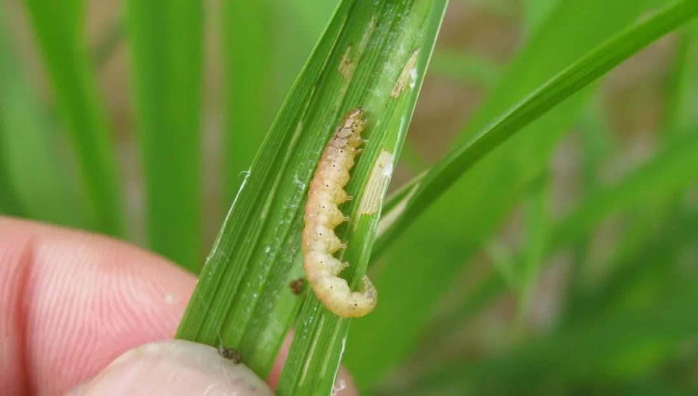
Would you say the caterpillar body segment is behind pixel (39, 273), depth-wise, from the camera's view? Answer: no
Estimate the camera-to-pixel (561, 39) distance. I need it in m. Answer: approximately 0.060 m
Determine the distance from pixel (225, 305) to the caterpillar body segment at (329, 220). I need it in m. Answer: approximately 0.011 m
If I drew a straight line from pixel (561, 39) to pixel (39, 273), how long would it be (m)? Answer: approximately 0.059 m
